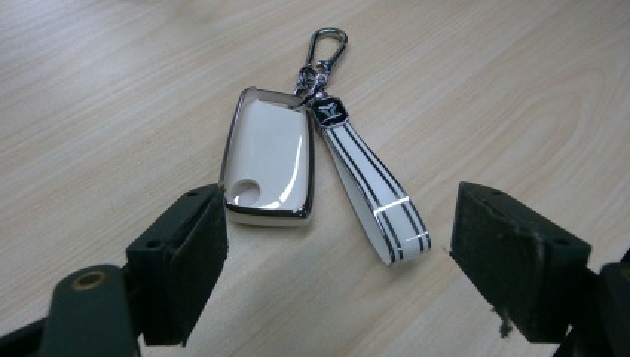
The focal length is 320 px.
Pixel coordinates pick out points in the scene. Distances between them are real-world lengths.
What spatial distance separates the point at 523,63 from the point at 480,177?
0.092 meters

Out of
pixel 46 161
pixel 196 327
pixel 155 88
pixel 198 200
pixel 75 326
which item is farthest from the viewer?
pixel 155 88

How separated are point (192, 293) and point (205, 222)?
0.018 meters

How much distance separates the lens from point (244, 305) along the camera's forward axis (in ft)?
0.423

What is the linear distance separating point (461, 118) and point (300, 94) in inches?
3.48

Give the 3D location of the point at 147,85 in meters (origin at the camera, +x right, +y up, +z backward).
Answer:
(-0.093, 0.052, -0.178)

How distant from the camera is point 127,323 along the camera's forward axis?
0.168 feet

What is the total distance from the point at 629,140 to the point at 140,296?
23.6 centimetres

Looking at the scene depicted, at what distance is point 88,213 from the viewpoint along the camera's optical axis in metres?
0.144

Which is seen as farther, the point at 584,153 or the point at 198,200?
the point at 584,153

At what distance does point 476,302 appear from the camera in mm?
133

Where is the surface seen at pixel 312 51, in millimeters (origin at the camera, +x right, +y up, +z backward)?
(-1, 75, -190)

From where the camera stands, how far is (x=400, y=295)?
133mm

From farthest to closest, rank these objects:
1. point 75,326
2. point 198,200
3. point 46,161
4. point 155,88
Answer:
point 155,88
point 46,161
point 198,200
point 75,326

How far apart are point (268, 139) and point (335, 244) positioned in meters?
0.057

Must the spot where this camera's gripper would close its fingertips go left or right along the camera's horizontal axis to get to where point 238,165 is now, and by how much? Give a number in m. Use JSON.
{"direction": "left", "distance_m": 0.043}

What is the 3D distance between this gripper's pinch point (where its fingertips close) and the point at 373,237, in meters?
0.031

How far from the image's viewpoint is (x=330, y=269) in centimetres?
13.7

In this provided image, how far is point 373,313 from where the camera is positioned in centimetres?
12.9

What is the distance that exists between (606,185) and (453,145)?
0.077m

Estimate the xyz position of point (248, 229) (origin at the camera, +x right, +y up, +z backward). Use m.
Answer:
(-0.029, -0.023, -0.143)

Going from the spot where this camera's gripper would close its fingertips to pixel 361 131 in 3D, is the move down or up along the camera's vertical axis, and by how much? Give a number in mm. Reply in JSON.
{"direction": "up", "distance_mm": 32}

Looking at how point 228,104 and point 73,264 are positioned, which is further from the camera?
point 228,104

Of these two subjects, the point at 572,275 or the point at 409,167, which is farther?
the point at 409,167

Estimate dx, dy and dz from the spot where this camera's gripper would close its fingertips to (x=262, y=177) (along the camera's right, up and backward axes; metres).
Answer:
(-0.033, 0.008, -0.028)

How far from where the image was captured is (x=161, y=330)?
0.067m

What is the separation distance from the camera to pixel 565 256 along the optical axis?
0.062 metres
